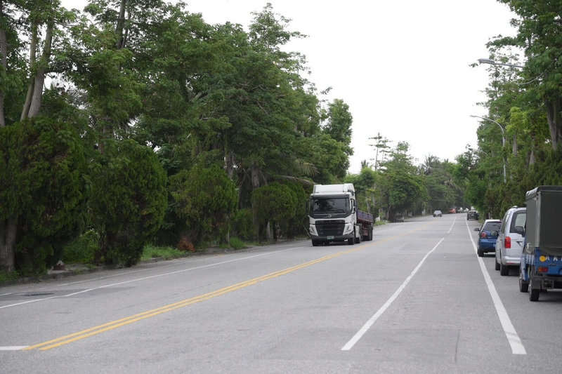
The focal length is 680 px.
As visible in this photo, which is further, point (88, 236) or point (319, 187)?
point (319, 187)

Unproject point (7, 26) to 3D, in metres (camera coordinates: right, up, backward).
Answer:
(-8.47, 4.98, -21.08)

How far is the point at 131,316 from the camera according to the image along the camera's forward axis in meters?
11.4

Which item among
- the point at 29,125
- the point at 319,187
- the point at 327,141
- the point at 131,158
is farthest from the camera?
the point at 327,141

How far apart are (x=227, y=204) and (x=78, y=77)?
13.6 metres

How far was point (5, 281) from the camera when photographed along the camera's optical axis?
1906 centimetres

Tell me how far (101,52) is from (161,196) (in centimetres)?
667

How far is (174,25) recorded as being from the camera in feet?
91.9

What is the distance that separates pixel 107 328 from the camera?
10.2m

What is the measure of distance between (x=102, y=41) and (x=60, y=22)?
1.38 meters

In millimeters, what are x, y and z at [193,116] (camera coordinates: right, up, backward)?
(-3863, 3103, -30094)

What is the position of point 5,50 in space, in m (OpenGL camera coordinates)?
(-8.63, 4.26, -21.31)

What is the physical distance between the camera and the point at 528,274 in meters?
13.9

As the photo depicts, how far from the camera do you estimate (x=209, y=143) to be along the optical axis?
125ft

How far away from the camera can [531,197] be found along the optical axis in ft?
46.6

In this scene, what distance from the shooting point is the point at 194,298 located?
45.5 ft

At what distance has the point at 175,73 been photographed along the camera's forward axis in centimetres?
2805

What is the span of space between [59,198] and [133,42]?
10414 millimetres

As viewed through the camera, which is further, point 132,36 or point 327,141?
point 327,141

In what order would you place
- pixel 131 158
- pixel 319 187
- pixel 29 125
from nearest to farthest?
1. pixel 29 125
2. pixel 131 158
3. pixel 319 187

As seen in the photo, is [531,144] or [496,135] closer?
[531,144]

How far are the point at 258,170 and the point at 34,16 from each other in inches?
1086

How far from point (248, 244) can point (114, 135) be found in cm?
1955
